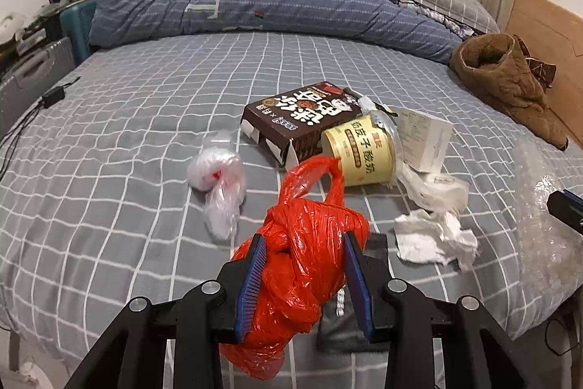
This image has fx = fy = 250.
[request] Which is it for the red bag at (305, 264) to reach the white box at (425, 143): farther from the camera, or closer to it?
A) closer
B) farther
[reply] B
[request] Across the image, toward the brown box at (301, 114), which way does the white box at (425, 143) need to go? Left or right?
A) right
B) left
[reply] B
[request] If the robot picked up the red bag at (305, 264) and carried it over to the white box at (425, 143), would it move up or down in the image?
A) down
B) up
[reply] B
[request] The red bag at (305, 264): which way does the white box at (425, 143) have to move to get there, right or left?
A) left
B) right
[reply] A
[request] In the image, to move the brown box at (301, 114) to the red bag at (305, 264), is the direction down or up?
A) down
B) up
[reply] A
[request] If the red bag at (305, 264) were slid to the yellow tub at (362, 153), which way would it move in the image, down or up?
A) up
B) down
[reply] A
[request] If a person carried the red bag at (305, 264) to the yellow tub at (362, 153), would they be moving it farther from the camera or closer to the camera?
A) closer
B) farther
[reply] B
